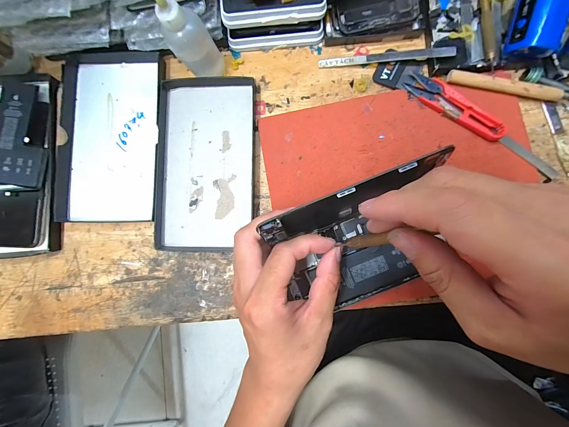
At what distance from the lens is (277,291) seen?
0.633 feet

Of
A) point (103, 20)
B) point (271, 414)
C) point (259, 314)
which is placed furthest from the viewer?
point (103, 20)

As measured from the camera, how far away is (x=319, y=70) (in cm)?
28.6

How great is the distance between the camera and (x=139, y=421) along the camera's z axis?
94.0 centimetres

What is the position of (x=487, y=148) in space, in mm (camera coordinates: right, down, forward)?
(196, -62, 262)

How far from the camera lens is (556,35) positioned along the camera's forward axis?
0.23 metres

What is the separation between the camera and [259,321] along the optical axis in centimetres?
19.0

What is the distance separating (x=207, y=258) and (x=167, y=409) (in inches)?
37.64

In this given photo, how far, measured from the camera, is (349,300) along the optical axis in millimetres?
254

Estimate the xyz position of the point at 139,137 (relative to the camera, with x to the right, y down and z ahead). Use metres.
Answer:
(-0.155, -0.081, 0.291)

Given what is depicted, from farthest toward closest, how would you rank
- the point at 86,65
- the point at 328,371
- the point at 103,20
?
the point at 328,371 → the point at 86,65 → the point at 103,20

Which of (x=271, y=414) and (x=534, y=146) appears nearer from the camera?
(x=271, y=414)

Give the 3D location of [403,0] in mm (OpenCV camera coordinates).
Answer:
(116, -207, 264)

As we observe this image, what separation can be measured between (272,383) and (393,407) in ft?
0.47

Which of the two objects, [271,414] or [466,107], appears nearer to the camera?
[271,414]

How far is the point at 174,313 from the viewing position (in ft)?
0.89

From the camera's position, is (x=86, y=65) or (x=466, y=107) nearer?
(x=466, y=107)

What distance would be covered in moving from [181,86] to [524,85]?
1.097 feet

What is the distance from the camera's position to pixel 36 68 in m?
0.29

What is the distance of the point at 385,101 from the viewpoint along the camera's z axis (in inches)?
10.76

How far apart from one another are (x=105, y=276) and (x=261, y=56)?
284 millimetres

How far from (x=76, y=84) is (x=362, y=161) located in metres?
0.31
